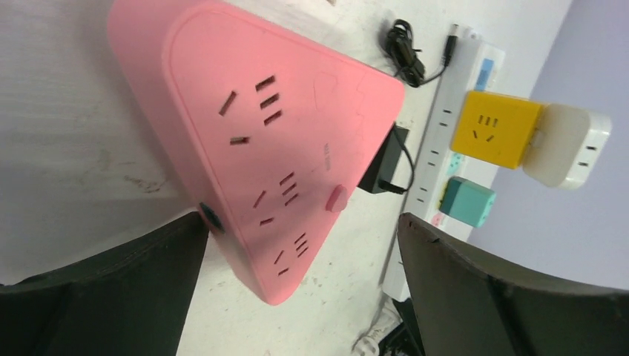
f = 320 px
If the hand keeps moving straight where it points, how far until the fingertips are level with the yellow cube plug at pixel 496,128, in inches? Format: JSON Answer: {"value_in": 5.7}
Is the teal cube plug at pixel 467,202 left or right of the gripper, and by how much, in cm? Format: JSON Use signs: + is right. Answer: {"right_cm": 17.0}
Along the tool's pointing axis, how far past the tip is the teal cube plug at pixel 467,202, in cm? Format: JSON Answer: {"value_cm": 12.1}
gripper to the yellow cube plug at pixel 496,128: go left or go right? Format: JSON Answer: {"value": "right"}
